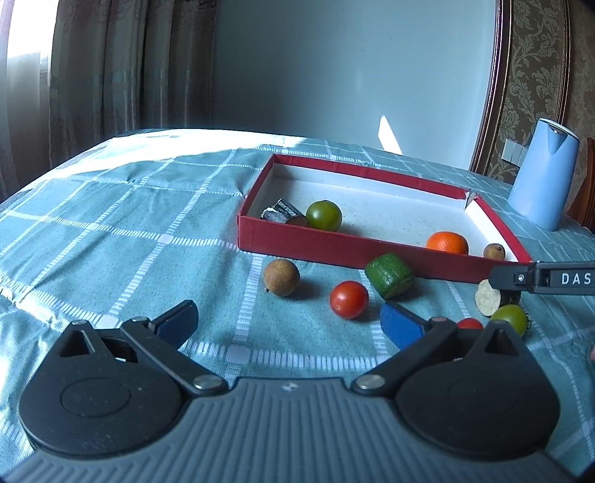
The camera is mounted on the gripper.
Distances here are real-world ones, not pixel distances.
The distance of point 478,229 from point 231,98 is about 118 cm.
Measured in 3D, the distance from point 250,221 to point 144,164 is 28 cm.
In this photo, of point 144,164 and point 231,98, the more distant one is point 231,98.
The camera depth at point 446,355 is 8 cm.
Relative to the camera, point 346,139 sits at a depth of 111 cm.
